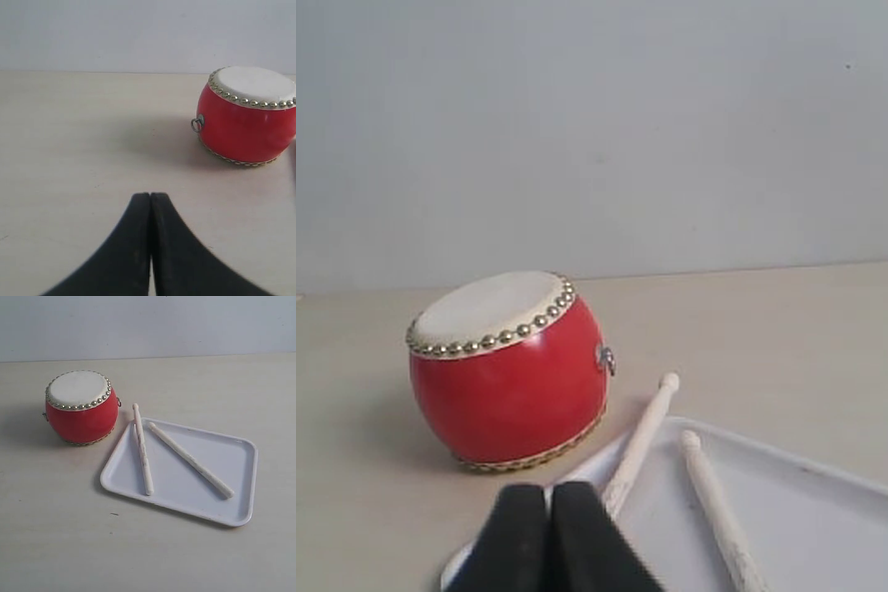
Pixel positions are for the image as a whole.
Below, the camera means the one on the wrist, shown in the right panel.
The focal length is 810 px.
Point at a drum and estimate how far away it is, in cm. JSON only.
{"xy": [508, 375], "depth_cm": 51.7}
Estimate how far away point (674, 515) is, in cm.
46.3
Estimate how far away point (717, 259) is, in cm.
77.4
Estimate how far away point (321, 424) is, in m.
0.732
